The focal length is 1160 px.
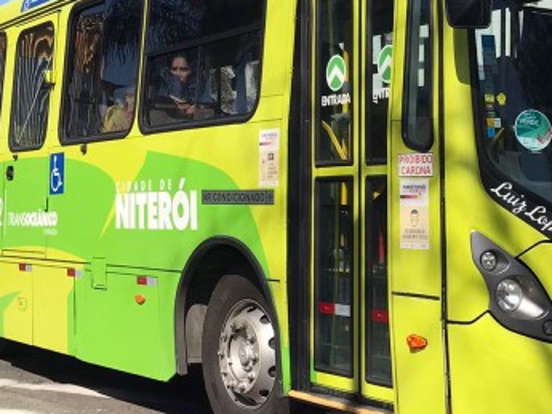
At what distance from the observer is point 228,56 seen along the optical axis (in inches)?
292

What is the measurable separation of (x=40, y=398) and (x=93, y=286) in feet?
3.65

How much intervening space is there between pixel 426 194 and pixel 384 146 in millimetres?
499

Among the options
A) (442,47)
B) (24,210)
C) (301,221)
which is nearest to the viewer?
(442,47)

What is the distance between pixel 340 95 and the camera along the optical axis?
6384 mm

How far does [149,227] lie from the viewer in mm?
8163

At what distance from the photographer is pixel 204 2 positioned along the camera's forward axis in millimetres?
7770

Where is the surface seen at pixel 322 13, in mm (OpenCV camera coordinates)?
(263, -1104, 6601)

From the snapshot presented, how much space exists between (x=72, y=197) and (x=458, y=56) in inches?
182

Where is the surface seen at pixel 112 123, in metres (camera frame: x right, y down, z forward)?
(-1.21, -0.62, 8.78)

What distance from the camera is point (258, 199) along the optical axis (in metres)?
6.92

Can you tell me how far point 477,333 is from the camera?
526cm

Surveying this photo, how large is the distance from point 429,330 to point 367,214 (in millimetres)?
839

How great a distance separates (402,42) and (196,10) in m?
2.43

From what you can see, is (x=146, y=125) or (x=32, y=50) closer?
(x=146, y=125)

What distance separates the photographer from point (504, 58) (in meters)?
5.51

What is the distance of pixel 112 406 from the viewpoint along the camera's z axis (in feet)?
29.4

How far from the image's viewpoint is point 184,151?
779cm

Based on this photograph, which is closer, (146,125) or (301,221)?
(301,221)

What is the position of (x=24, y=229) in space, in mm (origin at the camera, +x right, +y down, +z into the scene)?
(-2153, 189, 10207)

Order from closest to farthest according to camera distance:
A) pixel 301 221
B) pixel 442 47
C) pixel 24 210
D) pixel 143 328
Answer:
pixel 442 47
pixel 301 221
pixel 143 328
pixel 24 210

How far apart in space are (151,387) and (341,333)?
13.3ft

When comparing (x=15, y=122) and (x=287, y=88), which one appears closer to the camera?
(x=287, y=88)
